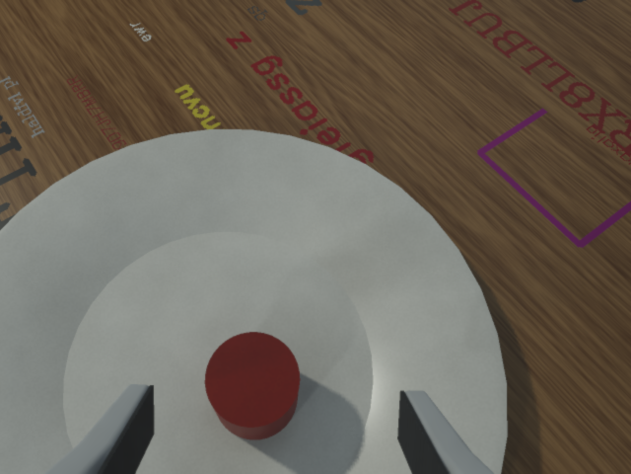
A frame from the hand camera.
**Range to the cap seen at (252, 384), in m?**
0.16 m

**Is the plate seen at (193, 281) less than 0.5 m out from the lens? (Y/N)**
Y

